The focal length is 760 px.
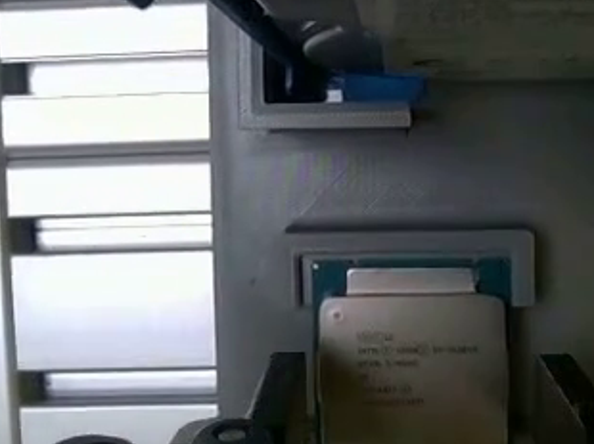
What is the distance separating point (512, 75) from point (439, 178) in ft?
0.106

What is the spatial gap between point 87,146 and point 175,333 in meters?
0.052

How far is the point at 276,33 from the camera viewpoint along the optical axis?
0.113m

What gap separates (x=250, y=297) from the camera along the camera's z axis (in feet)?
0.611

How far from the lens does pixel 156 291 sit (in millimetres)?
196

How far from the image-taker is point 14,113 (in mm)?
195

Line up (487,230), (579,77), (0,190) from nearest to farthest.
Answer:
(579,77) < (487,230) < (0,190)

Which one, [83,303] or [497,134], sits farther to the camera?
[83,303]

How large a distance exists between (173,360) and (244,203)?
0.149 ft

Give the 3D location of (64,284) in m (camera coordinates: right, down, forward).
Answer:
(-0.059, 0.015, 0.199)

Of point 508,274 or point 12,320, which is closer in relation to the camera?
point 508,274

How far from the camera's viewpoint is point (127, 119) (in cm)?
19.2

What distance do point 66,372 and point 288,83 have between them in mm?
101

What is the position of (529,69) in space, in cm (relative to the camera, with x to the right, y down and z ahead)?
(4.5, -3.0, 14.2)

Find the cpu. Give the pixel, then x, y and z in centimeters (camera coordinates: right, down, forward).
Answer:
[409, 364], at (2.5, 3.1, 16.9)

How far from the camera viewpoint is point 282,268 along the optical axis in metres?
0.180

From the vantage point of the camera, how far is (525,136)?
17.4cm

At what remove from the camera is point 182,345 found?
196mm
